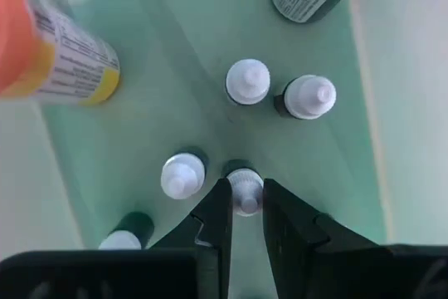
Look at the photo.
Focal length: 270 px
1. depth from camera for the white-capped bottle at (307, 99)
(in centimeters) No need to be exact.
The camera sees the white-capped bottle at (307, 99) at a depth of 10 cm.
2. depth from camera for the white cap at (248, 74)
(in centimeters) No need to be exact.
The camera sees the white cap at (248, 74) at a depth of 10 cm.
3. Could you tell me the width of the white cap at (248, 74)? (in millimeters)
The white cap at (248, 74) is approximately 17 mm in width.
